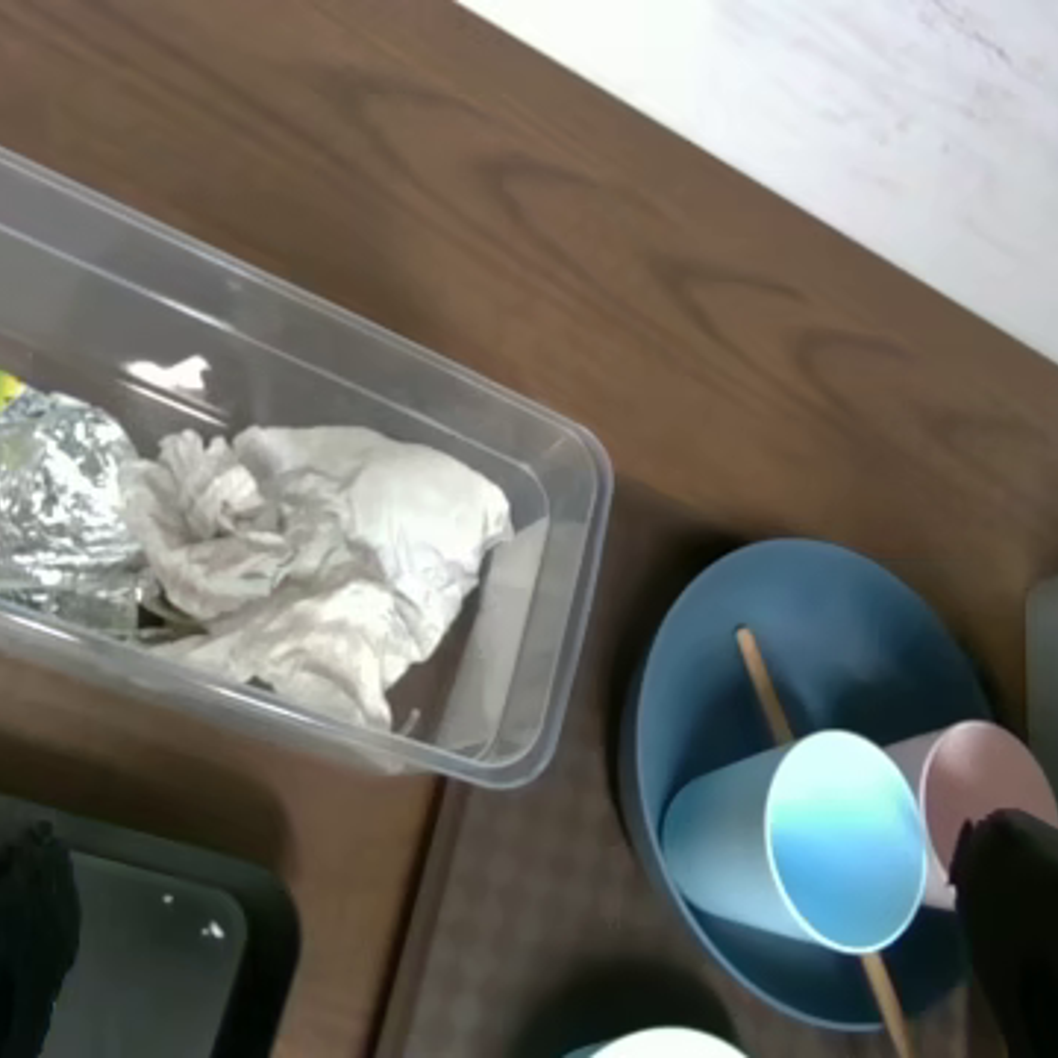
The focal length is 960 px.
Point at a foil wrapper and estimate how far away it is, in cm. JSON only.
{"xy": [42, 539], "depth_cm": 32.5}
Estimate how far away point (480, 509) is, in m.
0.37
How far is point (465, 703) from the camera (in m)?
0.37
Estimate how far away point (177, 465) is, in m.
0.35
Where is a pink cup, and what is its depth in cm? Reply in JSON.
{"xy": [968, 765], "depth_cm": 38.6}
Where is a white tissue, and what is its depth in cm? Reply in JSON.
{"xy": [315, 530], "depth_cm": 35.4}
